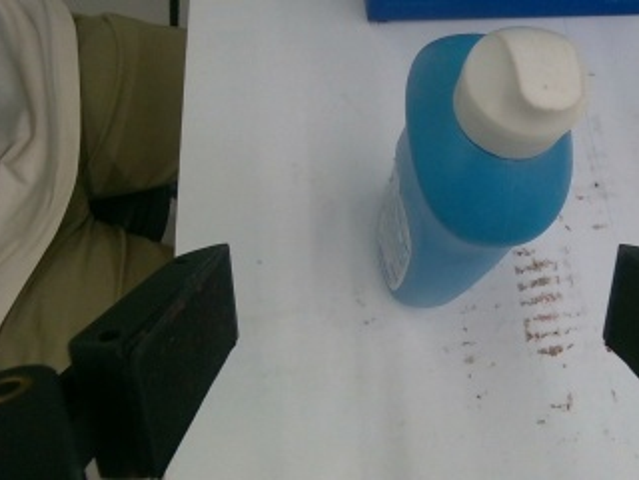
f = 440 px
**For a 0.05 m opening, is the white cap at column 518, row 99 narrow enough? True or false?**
True

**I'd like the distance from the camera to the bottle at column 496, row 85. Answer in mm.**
103 mm

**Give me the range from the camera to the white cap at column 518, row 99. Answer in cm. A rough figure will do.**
10 cm

